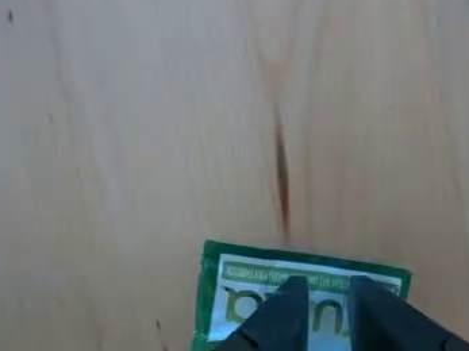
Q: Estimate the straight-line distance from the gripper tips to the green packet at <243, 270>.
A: 2.1 centimeters
